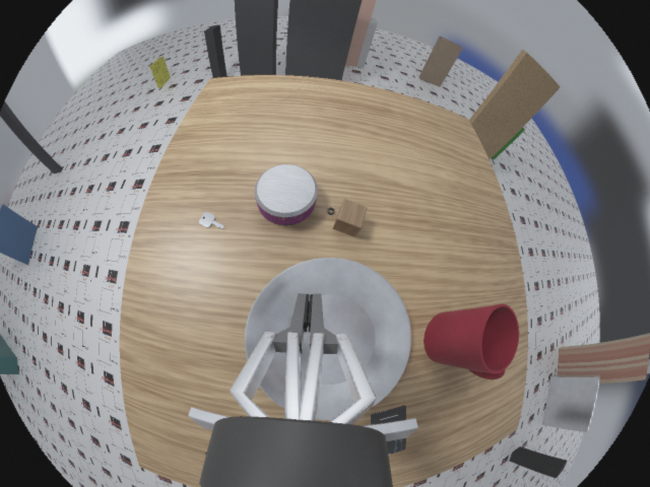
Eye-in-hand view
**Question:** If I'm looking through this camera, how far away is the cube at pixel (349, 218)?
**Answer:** 27.6 cm

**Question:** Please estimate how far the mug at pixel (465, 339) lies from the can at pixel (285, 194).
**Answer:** 27.8 cm

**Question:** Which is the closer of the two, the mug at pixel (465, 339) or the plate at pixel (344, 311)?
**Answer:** The mug

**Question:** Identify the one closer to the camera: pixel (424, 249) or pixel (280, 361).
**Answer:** Pixel (280, 361)

